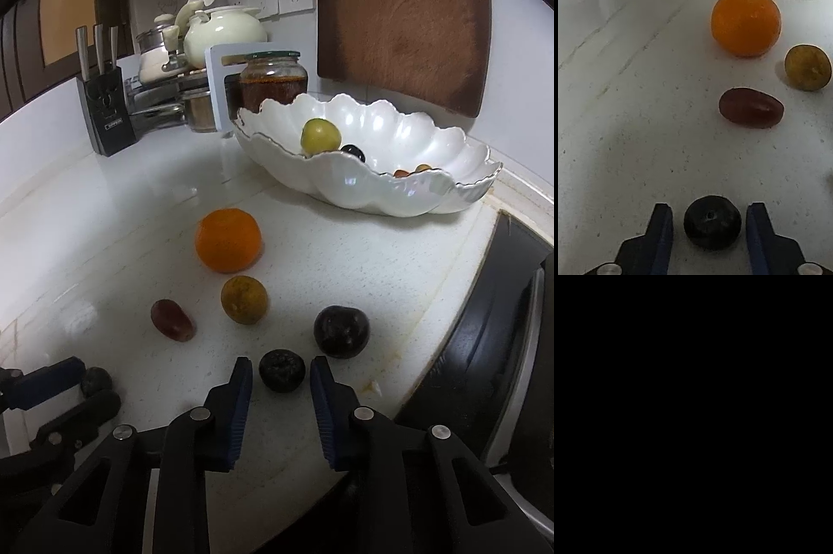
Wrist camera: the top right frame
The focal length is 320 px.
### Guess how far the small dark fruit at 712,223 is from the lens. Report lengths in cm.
11.7 cm.

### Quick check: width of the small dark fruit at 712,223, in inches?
0.9 in.

